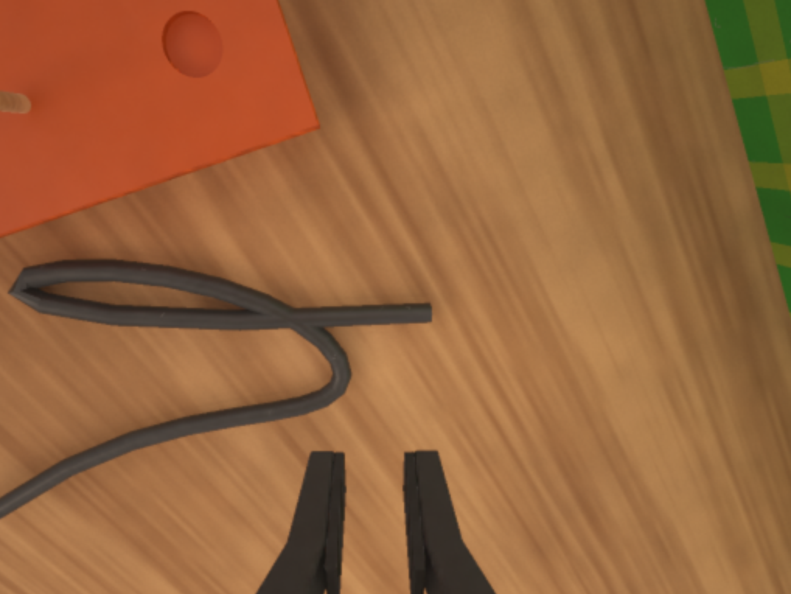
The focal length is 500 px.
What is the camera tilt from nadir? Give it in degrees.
19
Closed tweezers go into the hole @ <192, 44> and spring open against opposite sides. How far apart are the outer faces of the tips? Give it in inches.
0.5
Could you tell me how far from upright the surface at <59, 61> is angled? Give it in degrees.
90
